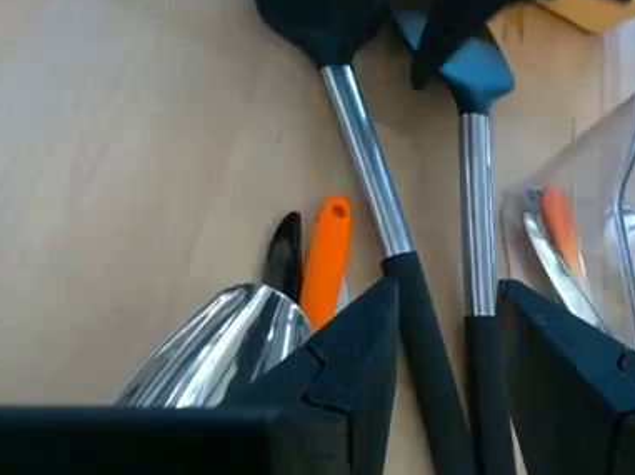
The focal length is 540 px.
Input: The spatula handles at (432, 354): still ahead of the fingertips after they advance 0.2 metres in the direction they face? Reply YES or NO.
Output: NO
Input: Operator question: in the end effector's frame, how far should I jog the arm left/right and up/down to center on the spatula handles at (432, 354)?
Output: right: 0.007 metres and down: 0.092 metres
